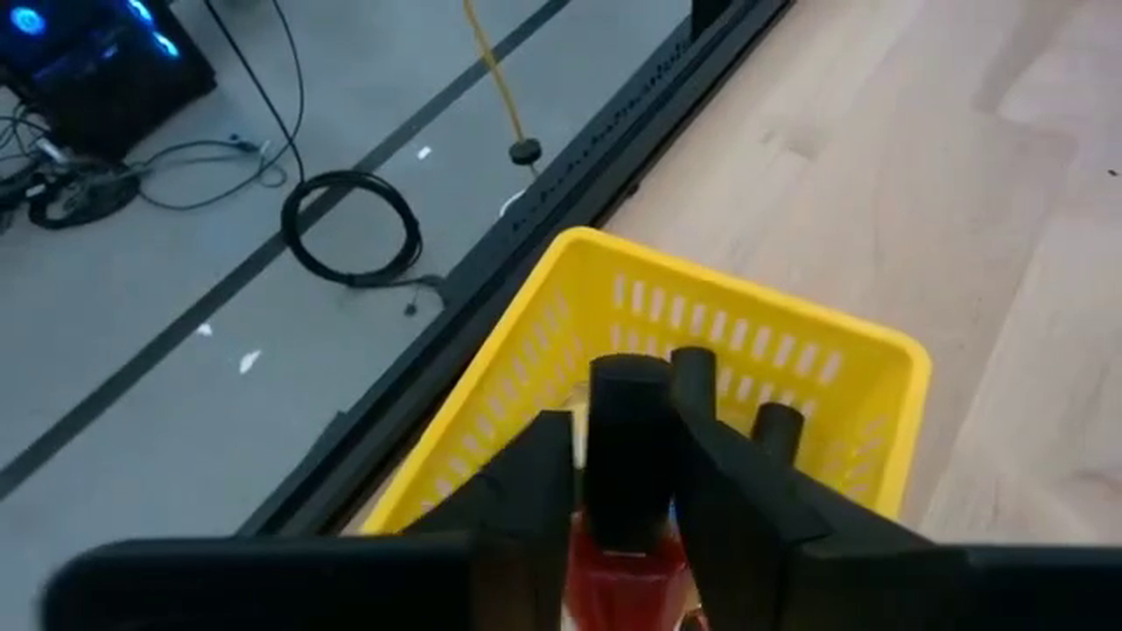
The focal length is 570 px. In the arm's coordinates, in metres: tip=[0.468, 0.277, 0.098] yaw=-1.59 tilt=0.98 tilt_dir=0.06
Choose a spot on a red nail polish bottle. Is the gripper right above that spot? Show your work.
Red nail polish bottle: at (626, 524)
Spot straight below the gripper: (618, 420)
Gap right in the image ≈ 0.000 m
Gap up in the image ≈ -0.020 m
Image right, in the arm's axes = (cos(yaw), sin(yaw)) = (cos(-1.59), sin(-1.59)) = (-0.019, -1.000)
Image up, in the arm's axes = (-sin(yaw), cos(yaw)) = (1.000, -0.019)
Move = gap right × image right + gap up × image up = 0.000 × (-0.019, -1.000) + (-0.020) × (1.000, -0.019) = (-0.020, 0.000) m
Target = tip + move = (0.468, 0.277) + (-0.020, 0.000) = (0.448, 0.277) m
Length of the move = √((-0.020)² + 0.000²) = 0.02000 m
Lined up (within 0.02 m)? 0.02000 ≥ 0.02, so no
